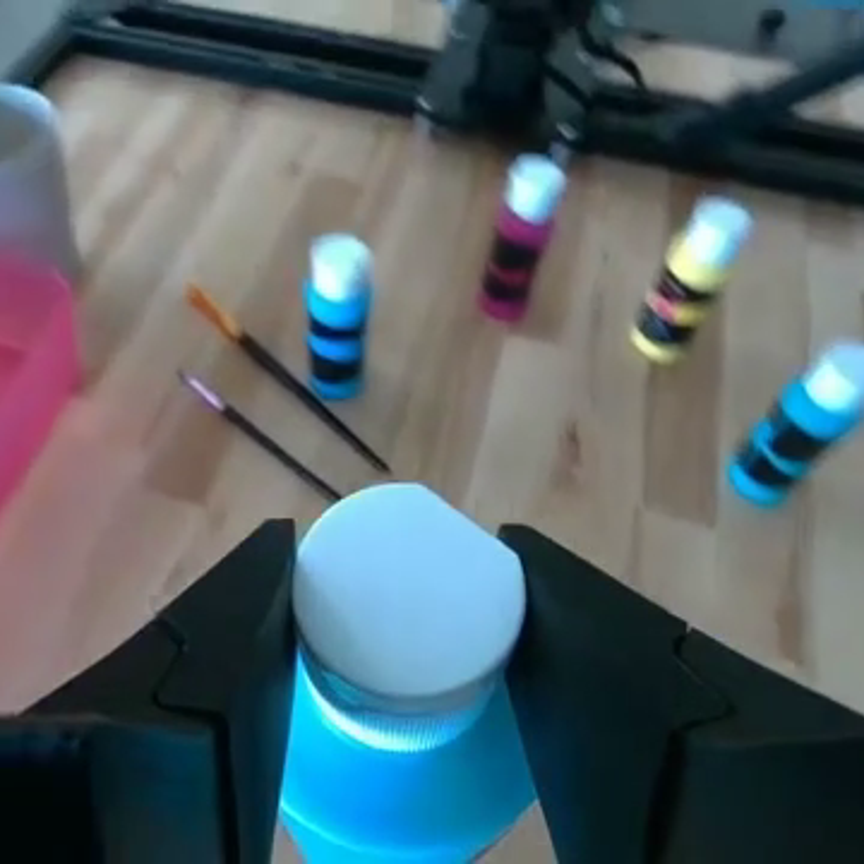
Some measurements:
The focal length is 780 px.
In which lateral direction, left or right, does the tiny blue bottle at pixel (814,416) sit relative to the gripper? Answer: right
For the TCP to reach the pink white-capped bottle at pixel (538,178), what translation is needed in the TCP frame? Answer: right: 0.106 metres / up: 0.045 metres / forward: 0.355 metres
how much further forward from the gripper tips to the tiny blue bottle at pixel (814,416) Answer: approximately 0.255 metres
